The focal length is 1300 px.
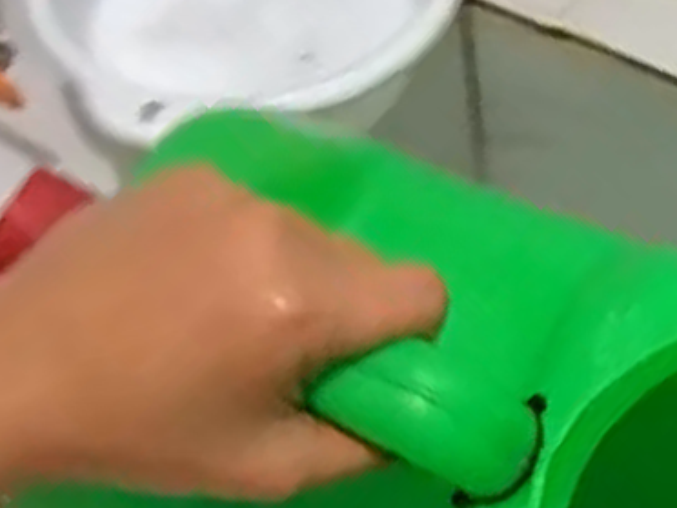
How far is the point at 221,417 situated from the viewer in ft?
1.039

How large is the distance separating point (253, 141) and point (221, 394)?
0.388 feet

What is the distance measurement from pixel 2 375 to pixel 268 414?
0.064 m

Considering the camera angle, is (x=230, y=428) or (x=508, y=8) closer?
(x=230, y=428)

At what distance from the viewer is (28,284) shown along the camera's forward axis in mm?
342

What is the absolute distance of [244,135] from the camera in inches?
16.18

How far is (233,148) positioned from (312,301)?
0.355 ft

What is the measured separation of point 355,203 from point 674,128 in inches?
15.13

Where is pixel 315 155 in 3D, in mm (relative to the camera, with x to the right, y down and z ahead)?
(-7, -31, 407)

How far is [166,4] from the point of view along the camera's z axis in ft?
2.295

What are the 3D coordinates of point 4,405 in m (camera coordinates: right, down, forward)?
(-0.077, 0.035, 0.322)

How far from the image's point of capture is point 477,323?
0.379 metres

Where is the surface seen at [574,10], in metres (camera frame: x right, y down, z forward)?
(0.131, -0.136, 0.707)

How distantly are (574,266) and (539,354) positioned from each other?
27 mm

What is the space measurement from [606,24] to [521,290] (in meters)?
0.367

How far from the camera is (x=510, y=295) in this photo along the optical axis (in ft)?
1.234

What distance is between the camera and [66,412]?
32.0 cm

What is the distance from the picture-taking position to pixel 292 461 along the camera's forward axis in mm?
329

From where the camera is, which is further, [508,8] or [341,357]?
[508,8]

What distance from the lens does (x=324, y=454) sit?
1.090ft
